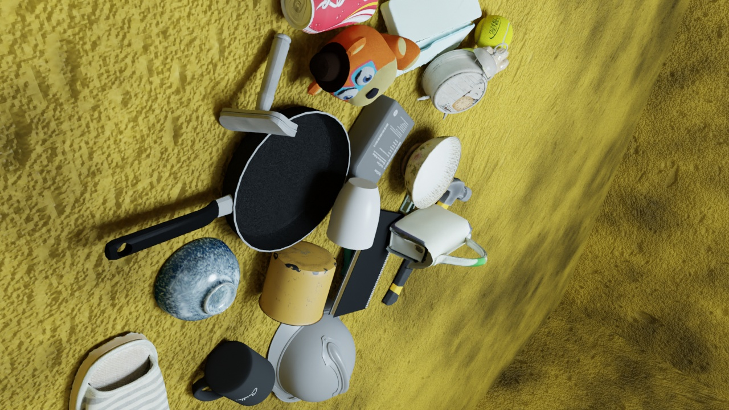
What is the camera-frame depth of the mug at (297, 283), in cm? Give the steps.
Opposite edges: (309, 242), (286, 324)
Physical size parallel to the image plane ~ 13.0 cm
Size in the image = sqrt((309 - 286)**2 + (324 - 242)**2) = 85 px
Focal length ~ 520 px
Depth = focal length * physical size / size in the image = 520 * 13.0 / 85 = 79.5 cm
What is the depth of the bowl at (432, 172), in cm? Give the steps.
Opposite edges: (446, 136), (418, 208)
Physical size parallel to the image plane ~ 14.2 cm
Size in the image = sqrt((446 - 418)**2 + (208 - 136)**2) = 77 px
Depth = focal length * physical size / size in the image = 520 * 14.2 / 77 = 95.9 cm
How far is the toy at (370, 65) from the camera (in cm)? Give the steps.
Opposite edges: (310, 60), (417, 59)
Physical size parallel to the image plane ~ 13.6 cm
Size in the image = sqrt((417 - 310)**2 + (60 - 59)**2) = 107 px
Depth = focal length * physical size / size in the image = 520 * 13.6 / 107 = 66.1 cm
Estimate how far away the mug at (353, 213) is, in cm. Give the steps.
Opposite edges: (363, 178), (348, 249)
Physical size parallel to the image plane ~ 10.8 cm
Size in the image = sqrt((363 - 348)**2 + (249 - 178)**2) = 73 px
Depth = focal length * physical size / size in the image = 520 * 10.8 / 73 = 76.9 cm
